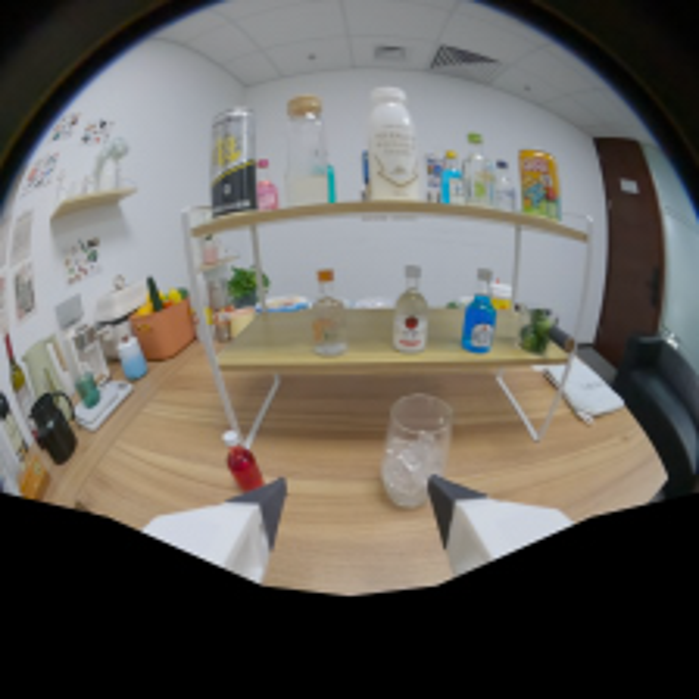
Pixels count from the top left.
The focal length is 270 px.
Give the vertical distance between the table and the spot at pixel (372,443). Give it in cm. Measured up from the table, the spot at pixel (372,443) is at 0.0 centimetres.
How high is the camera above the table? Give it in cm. The lens's height over the table is 30.5 centimetres.
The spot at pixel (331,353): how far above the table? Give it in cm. Relative to the table, the height of the spot at pixel (331,353) is 16.4 centimetres.
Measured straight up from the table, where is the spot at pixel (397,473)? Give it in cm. Relative to the table, the height of the spot at pixel (397,473) is 7.3 centimetres.
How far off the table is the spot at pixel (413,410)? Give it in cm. The spot at pixel (413,410) is 11.7 centimetres above the table.
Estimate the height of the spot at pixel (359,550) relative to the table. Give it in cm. The spot at pixel (359,550) is 0.0 centimetres above the table.
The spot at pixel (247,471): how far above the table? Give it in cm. Measured up from the table, the spot at pixel (247,471) is at 5.2 centimetres.
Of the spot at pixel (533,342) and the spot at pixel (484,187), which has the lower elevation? The one that's lower is the spot at pixel (533,342).
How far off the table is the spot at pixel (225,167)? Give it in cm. Measured up from the table, the spot at pixel (225,167) is at 39.0 centimetres.
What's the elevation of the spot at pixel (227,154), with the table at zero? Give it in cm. The spot at pixel (227,154) is 40.7 centimetres above the table.
